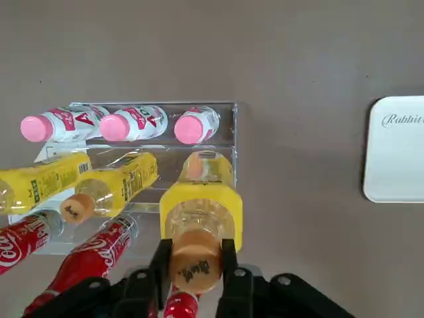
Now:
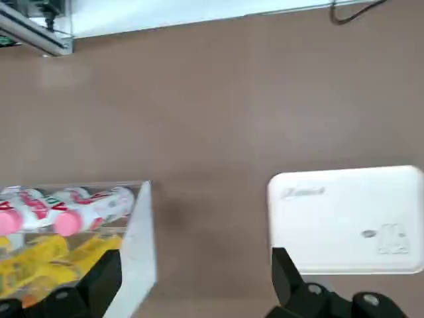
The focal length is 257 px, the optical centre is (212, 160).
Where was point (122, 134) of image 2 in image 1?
[208, 45]
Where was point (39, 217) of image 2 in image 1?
[139, 127]
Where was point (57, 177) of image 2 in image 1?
[129, 94]
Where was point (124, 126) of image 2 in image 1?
[211, 35]
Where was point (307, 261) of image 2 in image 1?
[397, 189]
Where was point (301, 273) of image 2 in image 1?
[389, 201]
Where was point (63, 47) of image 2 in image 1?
out of view
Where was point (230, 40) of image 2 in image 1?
out of view
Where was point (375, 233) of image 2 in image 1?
out of view
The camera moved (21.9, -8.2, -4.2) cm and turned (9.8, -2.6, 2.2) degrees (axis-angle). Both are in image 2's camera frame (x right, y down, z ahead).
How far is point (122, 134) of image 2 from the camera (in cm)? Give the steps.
Same point in image 1: (208, 45)
Lens distortion: small
Corrected for the turn = (208, 45) rotated by (-9.8, 2.6, -2.2) degrees = (216, 94)
Shift in x = 216 - 122 = 94 px
Pixels from centre = 216 - 212 = 4 px
Depth = (focal length · move right - pixels from centre · move ahead) / shift = (257 · 21.9 - 4 · (-4.2)) / 94 = (5628.3 - (-16.8)) / 94 = 5645.1 / 94 = 60.1 cm
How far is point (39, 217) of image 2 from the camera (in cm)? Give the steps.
Same point in image 1: (139, 127)
Lens distortion: small
Corrected for the turn = (139, 127) rotated by (-9.8, 2.6, -2.2) degrees = (152, 174)
Shift in x = 152 - 39 = 113 px
Pixels from centre = 152 - 212 = -60 px
Depth = (focal length · move right - pixels from centre · move ahead) / shift = (257 · 21.9 - (-60) · (-4.2)) / 113 = (5628.3 - 252) / 113 = 5376.3 / 113 = 47.6 cm
